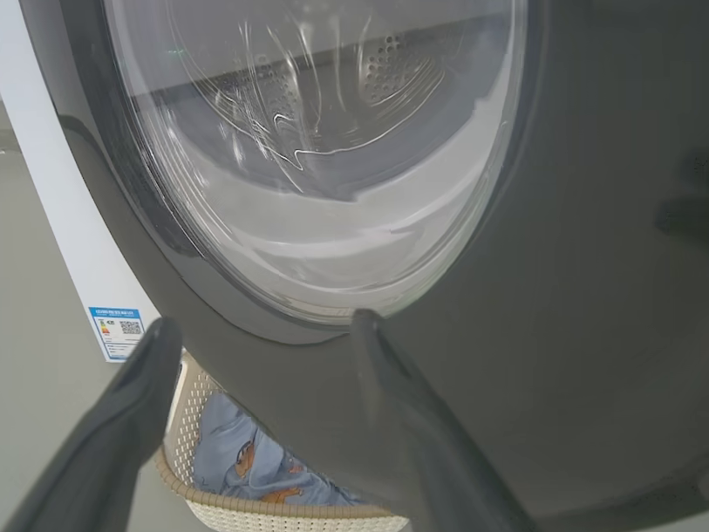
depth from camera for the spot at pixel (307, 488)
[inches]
It's about 17.7 in away.
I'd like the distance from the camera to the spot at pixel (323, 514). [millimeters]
The spot at pixel (323, 514) sits about 367 mm away.
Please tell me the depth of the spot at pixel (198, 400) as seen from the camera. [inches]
Approximately 19.2 in.
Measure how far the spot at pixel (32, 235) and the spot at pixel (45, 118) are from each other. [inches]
Approximately 23.1 in.
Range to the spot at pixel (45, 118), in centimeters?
Close to 34.4 cm.
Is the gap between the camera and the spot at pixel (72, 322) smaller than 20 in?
no
